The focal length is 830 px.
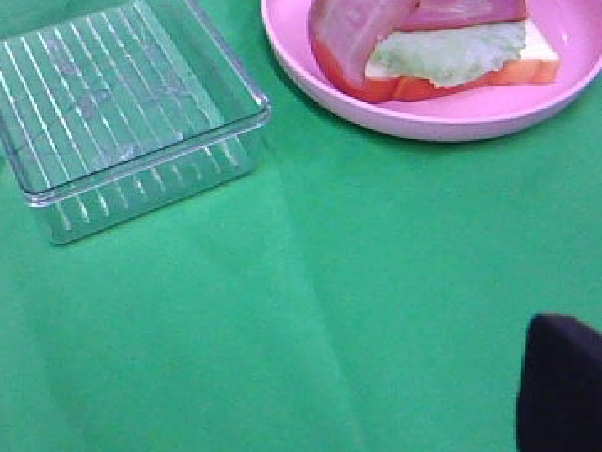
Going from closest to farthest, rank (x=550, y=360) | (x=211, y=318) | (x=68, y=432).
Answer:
(x=550, y=360)
(x=68, y=432)
(x=211, y=318)

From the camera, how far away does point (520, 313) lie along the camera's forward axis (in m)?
0.417

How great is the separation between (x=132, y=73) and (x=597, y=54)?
27.6 centimetres

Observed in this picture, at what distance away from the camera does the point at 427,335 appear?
40.7 centimetres

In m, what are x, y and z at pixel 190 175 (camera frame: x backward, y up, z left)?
(-0.436, 0.027, 0.058)

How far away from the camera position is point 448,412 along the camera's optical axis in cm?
38.5

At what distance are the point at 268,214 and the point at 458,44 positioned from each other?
15.6cm

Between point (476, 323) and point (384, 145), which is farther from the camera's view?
point (384, 145)

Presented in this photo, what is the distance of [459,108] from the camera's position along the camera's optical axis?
490 mm

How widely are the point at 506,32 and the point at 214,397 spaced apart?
27.7cm

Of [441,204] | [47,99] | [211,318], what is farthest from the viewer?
[47,99]

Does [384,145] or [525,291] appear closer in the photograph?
[525,291]

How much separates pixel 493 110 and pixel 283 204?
0.140m

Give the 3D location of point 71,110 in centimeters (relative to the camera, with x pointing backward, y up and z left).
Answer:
(-48.4, 6.9, 13.7)

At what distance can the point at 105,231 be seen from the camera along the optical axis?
433 millimetres

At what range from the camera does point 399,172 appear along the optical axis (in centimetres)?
46.6

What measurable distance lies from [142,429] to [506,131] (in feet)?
0.831

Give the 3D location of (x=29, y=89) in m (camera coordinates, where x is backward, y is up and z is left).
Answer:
(-0.492, 0.083, 0.166)

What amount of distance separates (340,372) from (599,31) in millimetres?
268

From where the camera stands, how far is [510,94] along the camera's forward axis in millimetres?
499

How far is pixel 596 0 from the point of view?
51.7 cm

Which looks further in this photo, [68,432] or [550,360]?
[68,432]

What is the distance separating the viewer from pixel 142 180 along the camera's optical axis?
1.374ft
